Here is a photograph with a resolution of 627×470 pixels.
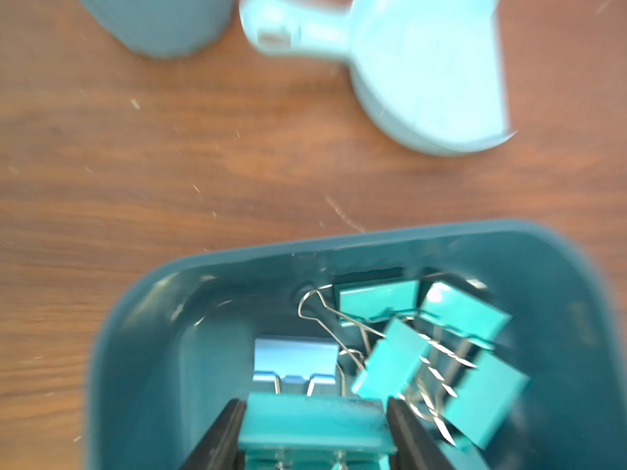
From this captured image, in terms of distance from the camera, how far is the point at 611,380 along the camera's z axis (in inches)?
5.19

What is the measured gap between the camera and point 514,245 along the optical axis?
159 millimetres

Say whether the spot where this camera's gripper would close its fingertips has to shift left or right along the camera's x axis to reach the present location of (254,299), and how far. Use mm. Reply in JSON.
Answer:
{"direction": "left", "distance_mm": 40}

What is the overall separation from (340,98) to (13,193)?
0.787 ft

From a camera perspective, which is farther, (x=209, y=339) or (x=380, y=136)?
(x=380, y=136)

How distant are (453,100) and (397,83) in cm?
5.0

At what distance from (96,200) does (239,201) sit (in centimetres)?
9.7

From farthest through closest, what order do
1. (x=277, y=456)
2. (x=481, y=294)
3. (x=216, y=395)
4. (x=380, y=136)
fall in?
(x=380, y=136) → (x=481, y=294) → (x=216, y=395) → (x=277, y=456)

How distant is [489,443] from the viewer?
16.9 cm

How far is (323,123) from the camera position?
8.22 inches

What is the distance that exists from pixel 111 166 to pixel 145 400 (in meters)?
0.150

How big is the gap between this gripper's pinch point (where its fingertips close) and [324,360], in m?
0.070

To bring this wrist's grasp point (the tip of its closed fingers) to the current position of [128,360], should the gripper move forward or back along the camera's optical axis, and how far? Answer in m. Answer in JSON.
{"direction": "forward", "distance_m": 0.025}

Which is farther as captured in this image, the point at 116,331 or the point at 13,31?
the point at 13,31

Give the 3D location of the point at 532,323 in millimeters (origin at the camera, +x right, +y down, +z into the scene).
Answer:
(145, 55, 172)

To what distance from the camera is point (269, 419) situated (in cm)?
7.4

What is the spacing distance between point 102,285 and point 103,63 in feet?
0.508

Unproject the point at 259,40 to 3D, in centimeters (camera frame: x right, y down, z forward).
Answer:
(-3.6, -12.1, 18.2)

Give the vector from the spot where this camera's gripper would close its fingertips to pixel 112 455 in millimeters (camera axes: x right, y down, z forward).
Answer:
(-83, 30, 12)

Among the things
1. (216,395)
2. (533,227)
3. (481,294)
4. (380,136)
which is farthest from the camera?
(380,136)

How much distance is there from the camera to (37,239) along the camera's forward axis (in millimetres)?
176

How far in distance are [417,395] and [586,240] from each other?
7.13 inches

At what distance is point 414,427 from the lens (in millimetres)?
73

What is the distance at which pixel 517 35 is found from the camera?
242 mm

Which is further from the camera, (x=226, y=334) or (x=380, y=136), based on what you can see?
(x=380, y=136)

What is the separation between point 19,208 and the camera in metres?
0.179

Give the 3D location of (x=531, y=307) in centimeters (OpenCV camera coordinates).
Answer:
(14.4, 4.5, 17.2)
